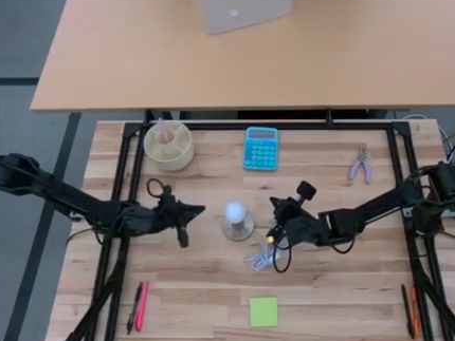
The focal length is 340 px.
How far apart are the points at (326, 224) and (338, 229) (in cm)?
3.0
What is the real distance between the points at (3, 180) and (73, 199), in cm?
14.2
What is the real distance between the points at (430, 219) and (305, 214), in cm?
32.2
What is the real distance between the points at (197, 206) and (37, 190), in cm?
38.3
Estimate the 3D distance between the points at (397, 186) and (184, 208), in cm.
55.2
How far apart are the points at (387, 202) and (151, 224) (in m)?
0.583
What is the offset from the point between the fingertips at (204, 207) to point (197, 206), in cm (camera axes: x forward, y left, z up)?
-1.3, 1.9, 0.4
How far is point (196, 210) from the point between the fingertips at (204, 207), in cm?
3.1
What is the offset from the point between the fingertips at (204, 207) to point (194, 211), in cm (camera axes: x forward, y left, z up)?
-2.7, 2.5, -0.9
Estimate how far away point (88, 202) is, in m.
0.819
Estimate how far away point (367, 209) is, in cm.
75.5
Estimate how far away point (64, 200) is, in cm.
77.8
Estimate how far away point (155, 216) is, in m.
0.889
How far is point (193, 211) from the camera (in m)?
0.939
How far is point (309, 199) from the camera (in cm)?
91.8
